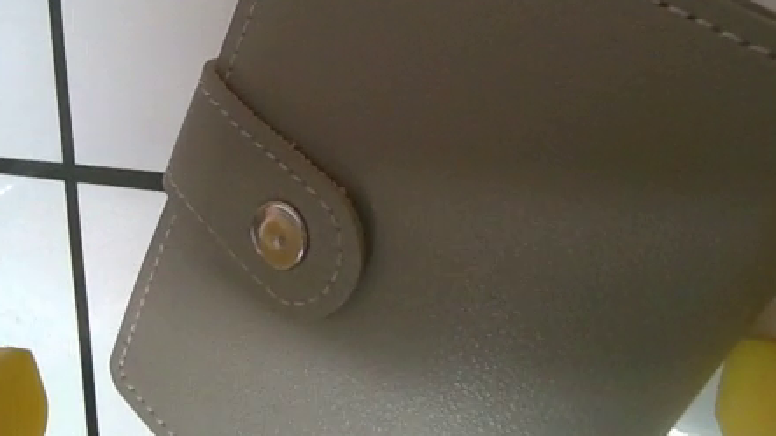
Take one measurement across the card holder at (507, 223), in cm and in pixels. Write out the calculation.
Actual size ≈ 7.9 cm
Opposite edges: (190, 108), (711, 373)
Size in the image = √((711 - 190)² + (373 - 108)²) = 585 px
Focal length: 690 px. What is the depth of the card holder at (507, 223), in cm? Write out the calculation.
Depth = focal length · actual size / size in the image = 690 · 7.9 / 585 = 9.3 cm
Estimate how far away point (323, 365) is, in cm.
10.2
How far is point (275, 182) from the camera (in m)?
0.10
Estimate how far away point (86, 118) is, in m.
0.15
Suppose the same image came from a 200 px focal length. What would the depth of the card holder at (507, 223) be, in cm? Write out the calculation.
Depth = focal length · actual size / size in the image = 200 · 7.9 / 585 = 2.7 cm
